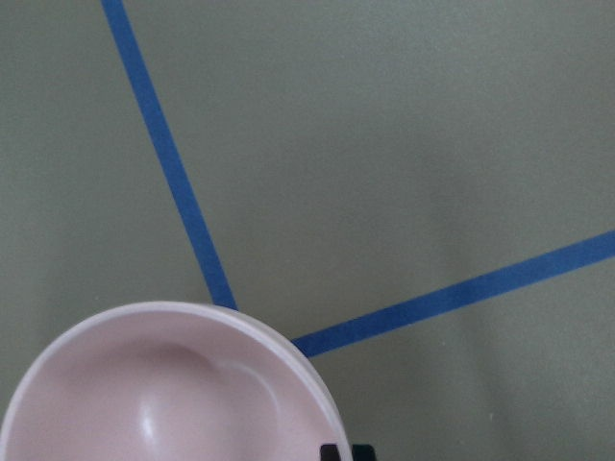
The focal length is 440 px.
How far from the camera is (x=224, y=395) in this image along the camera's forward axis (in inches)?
7.31

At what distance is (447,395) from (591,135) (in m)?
0.123

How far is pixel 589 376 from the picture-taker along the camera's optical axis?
181 millimetres

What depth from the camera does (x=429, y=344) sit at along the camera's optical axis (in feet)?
0.625

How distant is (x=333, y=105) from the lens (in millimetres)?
194

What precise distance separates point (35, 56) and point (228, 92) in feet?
0.329

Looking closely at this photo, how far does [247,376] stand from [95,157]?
0.125 meters

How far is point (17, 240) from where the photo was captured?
0.219 metres

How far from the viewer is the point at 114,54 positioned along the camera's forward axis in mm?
209

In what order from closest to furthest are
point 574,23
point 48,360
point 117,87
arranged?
point 48,360 → point 574,23 → point 117,87

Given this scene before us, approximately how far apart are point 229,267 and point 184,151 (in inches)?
2.28

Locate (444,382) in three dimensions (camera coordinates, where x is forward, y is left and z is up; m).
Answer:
(0.190, -0.059, -0.066)

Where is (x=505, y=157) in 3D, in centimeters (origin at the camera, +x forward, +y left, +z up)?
(18.4, -8.2, 3.0)

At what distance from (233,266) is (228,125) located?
0.065m

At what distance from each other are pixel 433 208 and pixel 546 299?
0.059 meters

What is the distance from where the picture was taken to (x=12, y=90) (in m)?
0.217

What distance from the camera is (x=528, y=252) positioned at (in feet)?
0.603

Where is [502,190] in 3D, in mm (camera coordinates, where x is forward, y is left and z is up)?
(184, -81, 16)

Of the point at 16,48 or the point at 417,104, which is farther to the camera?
the point at 16,48

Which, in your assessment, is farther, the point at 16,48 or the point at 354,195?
the point at 16,48

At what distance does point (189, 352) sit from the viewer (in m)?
0.181

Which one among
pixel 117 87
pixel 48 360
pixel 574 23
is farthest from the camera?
pixel 117 87

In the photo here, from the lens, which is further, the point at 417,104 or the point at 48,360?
the point at 417,104
